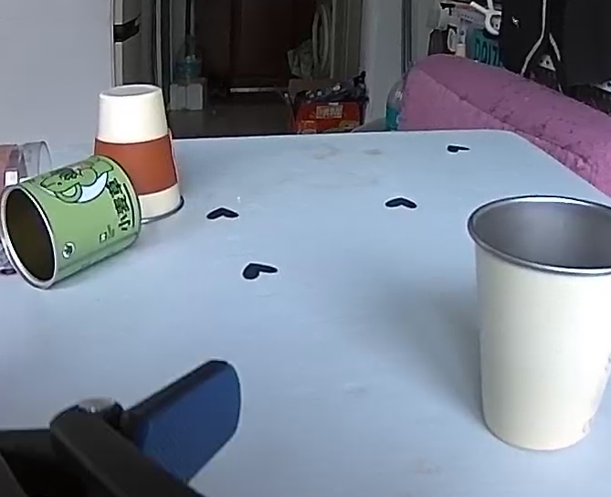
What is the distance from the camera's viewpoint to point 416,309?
0.425 meters

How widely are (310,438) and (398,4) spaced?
2414 mm

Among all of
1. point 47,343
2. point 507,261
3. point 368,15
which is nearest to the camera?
point 507,261

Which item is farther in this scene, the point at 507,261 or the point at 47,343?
the point at 47,343

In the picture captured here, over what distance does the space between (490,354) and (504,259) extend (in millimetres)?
54

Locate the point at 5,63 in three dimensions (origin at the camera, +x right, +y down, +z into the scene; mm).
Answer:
(-1254, -705, 2501)

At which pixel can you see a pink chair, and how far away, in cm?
[537, 122], 84.2 cm

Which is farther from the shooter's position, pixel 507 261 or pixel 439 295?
pixel 439 295

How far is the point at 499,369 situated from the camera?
0.288 meters

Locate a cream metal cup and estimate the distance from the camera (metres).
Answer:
[557,321], 0.257 metres

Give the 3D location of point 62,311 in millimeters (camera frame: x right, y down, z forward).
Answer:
(-162, 42, 427)

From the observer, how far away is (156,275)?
1.556 ft

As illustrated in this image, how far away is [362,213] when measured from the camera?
58.1 cm

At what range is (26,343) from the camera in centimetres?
39.0

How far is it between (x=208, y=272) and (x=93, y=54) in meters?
2.320

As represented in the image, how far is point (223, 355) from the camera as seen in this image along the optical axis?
382 millimetres

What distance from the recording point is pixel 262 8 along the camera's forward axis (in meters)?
4.296

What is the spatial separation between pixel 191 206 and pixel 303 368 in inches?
10.58

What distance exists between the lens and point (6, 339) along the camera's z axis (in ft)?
1.293
